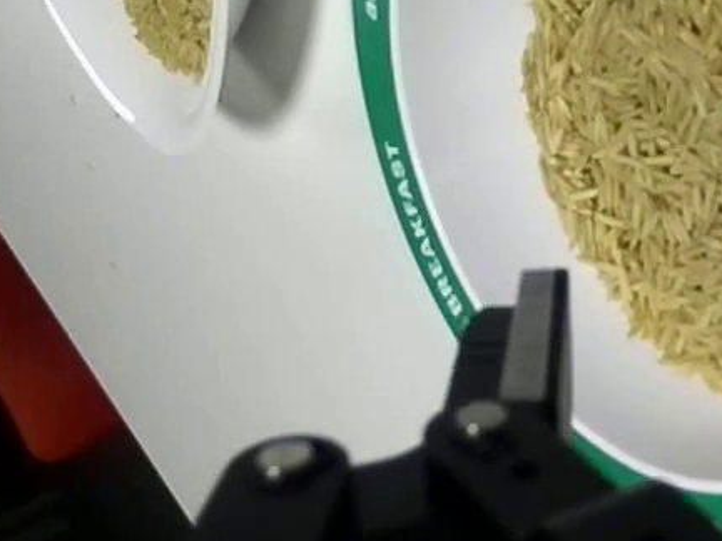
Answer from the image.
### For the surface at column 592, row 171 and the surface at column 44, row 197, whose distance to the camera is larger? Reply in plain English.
The surface at column 44, row 197, by depth.

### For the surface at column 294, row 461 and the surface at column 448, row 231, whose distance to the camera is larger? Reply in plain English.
The surface at column 448, row 231, by depth.

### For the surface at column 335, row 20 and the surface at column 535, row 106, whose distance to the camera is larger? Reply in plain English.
The surface at column 335, row 20, by depth.

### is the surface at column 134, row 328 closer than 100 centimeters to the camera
yes

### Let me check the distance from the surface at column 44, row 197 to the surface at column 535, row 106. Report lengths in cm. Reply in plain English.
approx 60.8 centimeters

